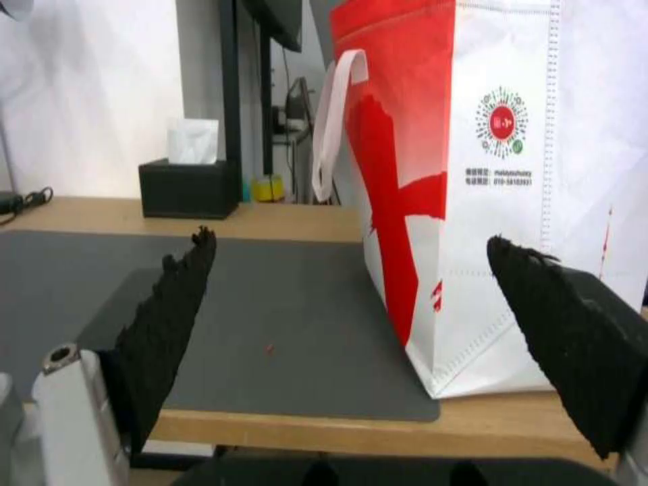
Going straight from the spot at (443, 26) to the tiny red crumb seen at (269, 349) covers 0.31m.
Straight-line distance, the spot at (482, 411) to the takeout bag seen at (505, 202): 0.16m.
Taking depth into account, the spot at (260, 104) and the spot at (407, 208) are 1.35m apart.
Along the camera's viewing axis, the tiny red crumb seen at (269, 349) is 0.39m out.
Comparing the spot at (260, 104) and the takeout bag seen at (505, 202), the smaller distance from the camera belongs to the takeout bag seen at (505, 202).
